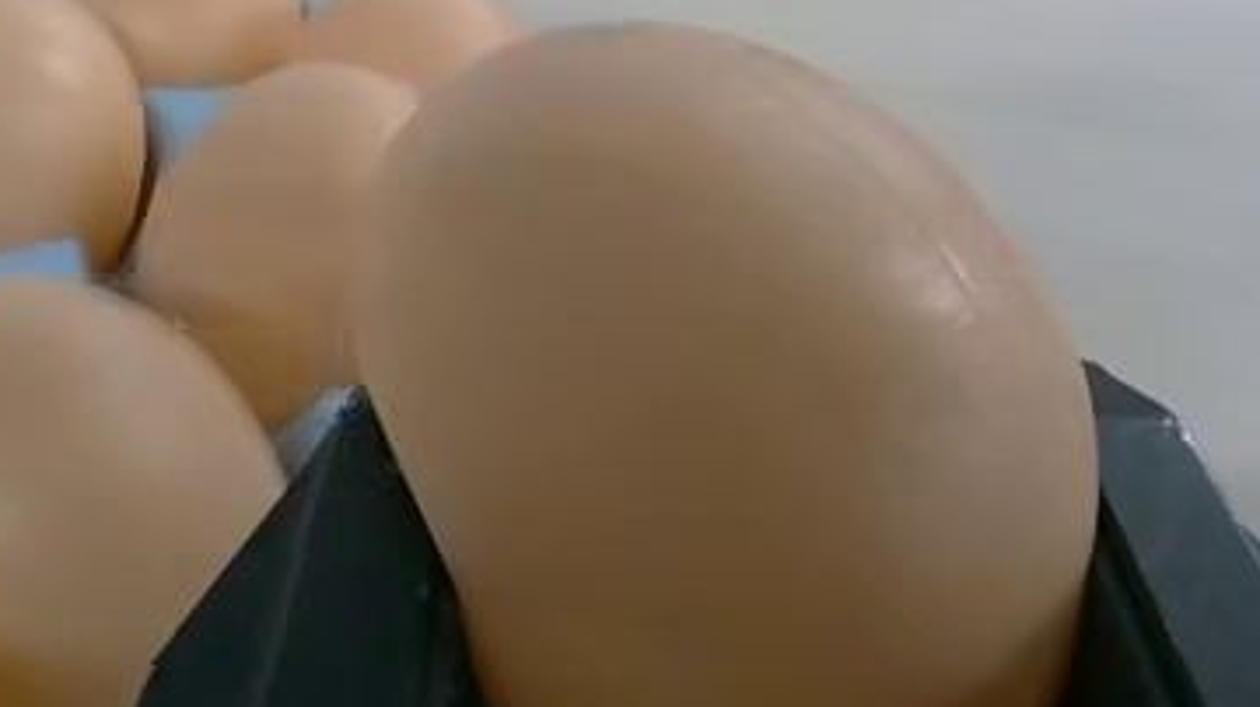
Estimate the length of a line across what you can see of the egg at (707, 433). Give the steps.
True size ≈ 3.5 cm
Edges: (434, 541), (1047, 301)
Size in the image = √((1047 - 434)² + (541 - 301)²) = 658 px
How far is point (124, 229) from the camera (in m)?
0.181
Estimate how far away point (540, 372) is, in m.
0.070
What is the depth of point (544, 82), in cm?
7.7
